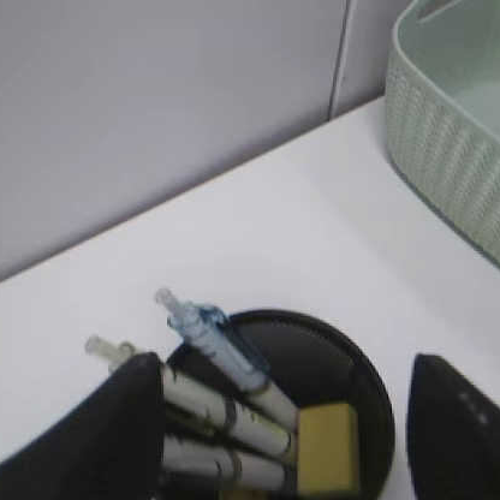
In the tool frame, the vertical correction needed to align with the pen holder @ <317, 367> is 5.7 cm down.
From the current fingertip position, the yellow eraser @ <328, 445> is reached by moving 1.8 cm to the right, 7.8 cm down and 7.7 cm forward.
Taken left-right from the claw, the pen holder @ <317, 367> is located 1.5 cm to the right.
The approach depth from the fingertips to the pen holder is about 9.7 cm.
